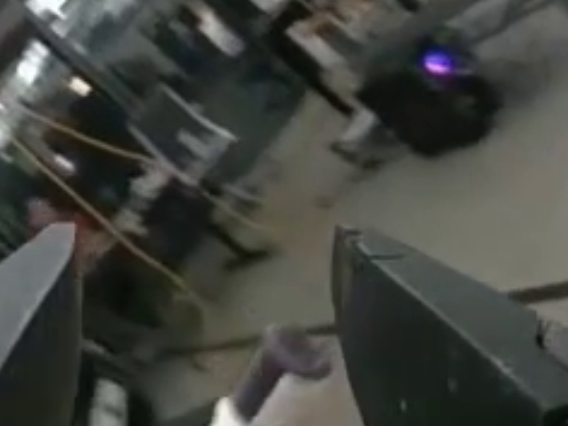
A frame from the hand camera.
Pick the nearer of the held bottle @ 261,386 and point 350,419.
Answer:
The held bottle @ 261,386
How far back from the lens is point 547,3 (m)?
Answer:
3.61 meters
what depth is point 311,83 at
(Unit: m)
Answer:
4.95 meters
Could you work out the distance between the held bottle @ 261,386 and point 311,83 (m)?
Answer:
4.83 meters
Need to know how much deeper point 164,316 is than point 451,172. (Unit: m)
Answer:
1.39 meters
